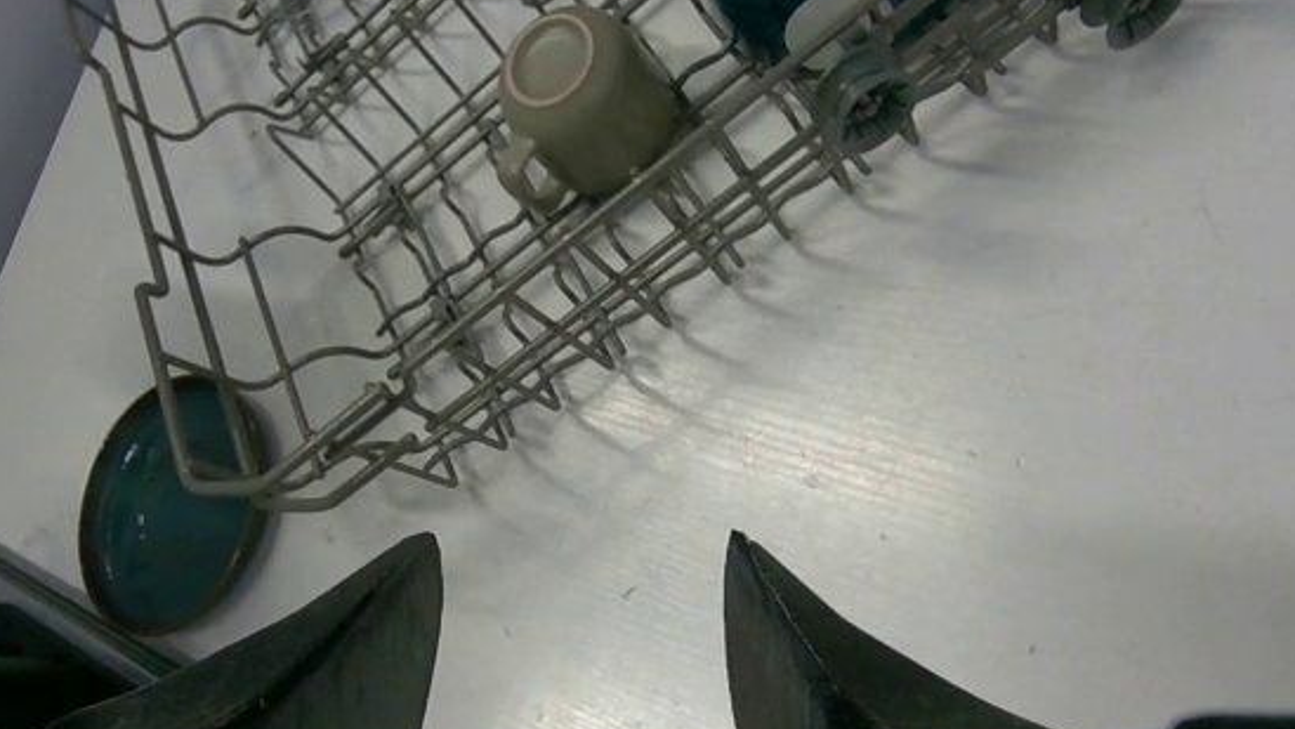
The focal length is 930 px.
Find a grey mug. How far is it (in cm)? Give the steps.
Location: (588, 100)
Opposite edges: (496, 166), (645, 50)
Apparent size = sqrt((645 - 496)^2 + (166 - 50)^2) = 189 px
Physical size ≈ 7.5 cm
Distance from the camera = focal length * physical size / apparent size = 930 * 7.5 / 189 = 36.9 cm
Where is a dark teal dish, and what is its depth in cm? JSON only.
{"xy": [163, 548], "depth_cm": 49.3}
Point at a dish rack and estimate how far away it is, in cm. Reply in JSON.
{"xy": [347, 274], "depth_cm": 48.4}
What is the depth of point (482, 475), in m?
0.412
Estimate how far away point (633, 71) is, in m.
0.365
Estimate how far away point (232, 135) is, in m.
0.561
